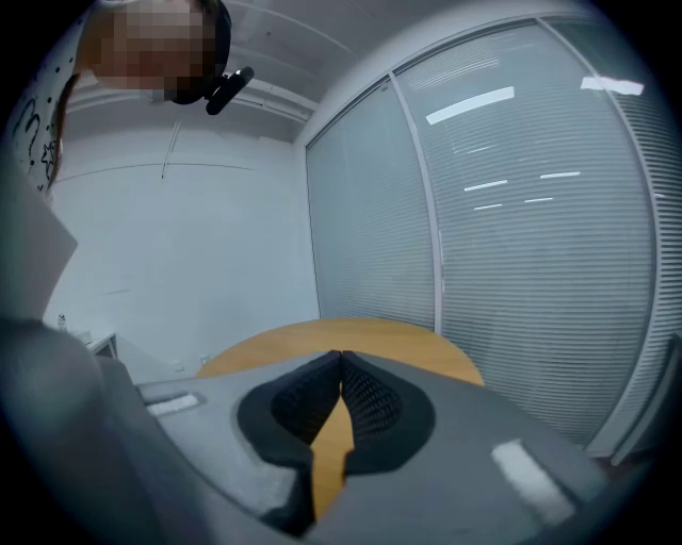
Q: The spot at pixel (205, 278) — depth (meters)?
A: 1.143
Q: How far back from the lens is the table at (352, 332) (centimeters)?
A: 79.2
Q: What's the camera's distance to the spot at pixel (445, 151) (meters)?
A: 0.601
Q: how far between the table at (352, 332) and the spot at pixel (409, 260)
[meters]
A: 0.494
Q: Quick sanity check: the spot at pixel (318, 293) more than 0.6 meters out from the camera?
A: Yes.
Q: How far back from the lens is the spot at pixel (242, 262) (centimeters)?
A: 135.8
